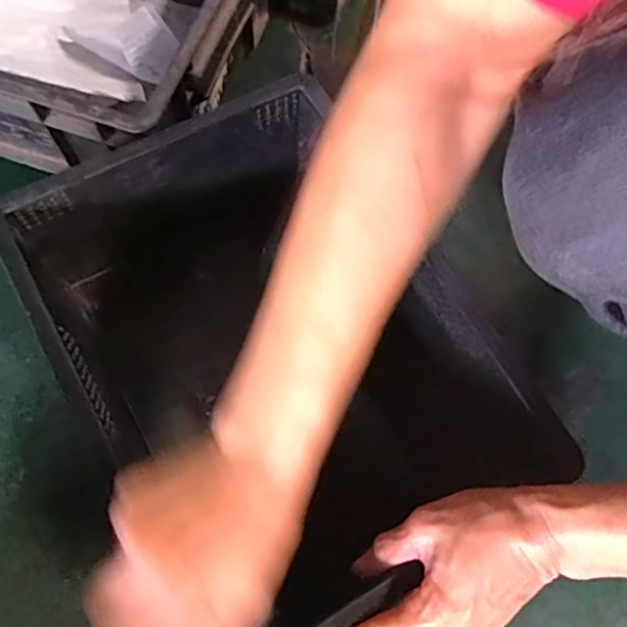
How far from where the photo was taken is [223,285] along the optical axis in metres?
0.515

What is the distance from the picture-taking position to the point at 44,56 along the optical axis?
1.809ft

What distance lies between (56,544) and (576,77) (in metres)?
0.439

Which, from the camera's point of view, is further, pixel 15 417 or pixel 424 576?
pixel 15 417

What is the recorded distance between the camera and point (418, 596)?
0.308 metres

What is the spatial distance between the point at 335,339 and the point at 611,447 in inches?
12.19

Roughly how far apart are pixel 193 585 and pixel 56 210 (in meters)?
0.274

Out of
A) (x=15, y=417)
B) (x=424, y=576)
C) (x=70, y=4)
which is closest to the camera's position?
(x=424, y=576)

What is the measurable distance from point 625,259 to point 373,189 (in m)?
0.111

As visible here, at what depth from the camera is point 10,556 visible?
43.7cm

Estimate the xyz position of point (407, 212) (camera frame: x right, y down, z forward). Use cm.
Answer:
(4.3, -4.6, 27.6)

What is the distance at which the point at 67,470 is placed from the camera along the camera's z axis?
18.20 inches

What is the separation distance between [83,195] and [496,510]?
33.2cm

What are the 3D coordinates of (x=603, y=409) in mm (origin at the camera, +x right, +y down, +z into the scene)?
(237, 79, 485)

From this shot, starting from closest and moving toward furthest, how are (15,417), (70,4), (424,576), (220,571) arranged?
(220,571) < (424,576) < (15,417) < (70,4)

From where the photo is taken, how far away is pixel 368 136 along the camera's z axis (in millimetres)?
261

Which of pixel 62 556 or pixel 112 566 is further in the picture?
pixel 62 556

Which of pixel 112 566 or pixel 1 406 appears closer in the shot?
pixel 112 566

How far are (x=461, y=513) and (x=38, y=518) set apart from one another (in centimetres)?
31.2

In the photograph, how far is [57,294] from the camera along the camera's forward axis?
0.495 m

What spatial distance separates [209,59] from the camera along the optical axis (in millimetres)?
473

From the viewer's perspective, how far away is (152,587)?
26.9cm

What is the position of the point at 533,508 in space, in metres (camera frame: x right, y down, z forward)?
(0.112, 0.099, 0.301)
